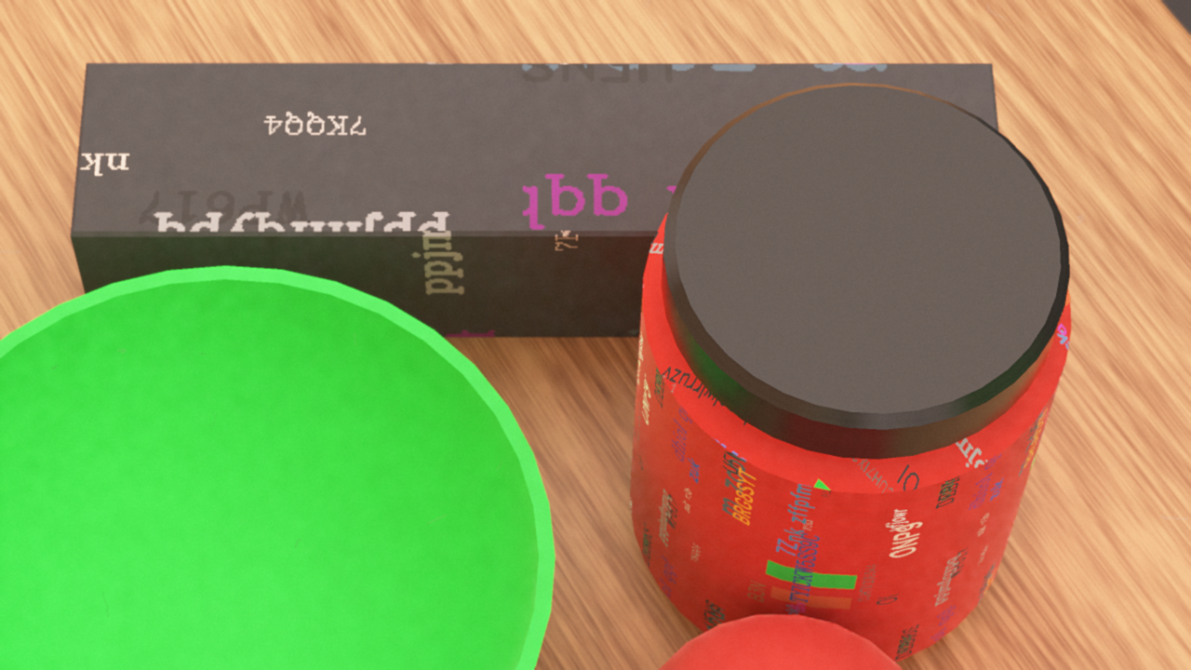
<question>farther from camera: the point at column 554, row 247 or the jar at column 846, row 364? Answer in a sentence.</question>
<answer>When the point at column 554, row 247 and the jar at column 846, row 364 are compared by camera distance, the farther is the point at column 554, row 247.</answer>
<question>Does the gap between the lens and the point at column 87, row 122 exceed 90 cm? (Y/N)</question>
<answer>N.</answer>
<question>What's the distance to the point at column 10, row 631 from the camera position? Answer in a sentence.</question>
<answer>The z-distance from the camera to the point at column 10, row 631 is 57.3 cm.</answer>
<question>Which object has the greater depth, the point at column 965, row 381 or the point at column 190, row 254? Answer in a sentence.</question>
<answer>Of the point at column 965, row 381 and the point at column 190, row 254, the one farther from the camera is the point at column 190, row 254.</answer>
<question>Range to the point at column 466, row 293? Answer in a sentence.</question>
<answer>Judging by eye, the point at column 466, row 293 is 60.7 cm from the camera.</answer>
<question>distance from camera to the point at column 298, row 453? Answer in a sentence.</question>
<answer>Along the camera's viewing axis, the point at column 298, row 453 is 59.3 cm out.</answer>
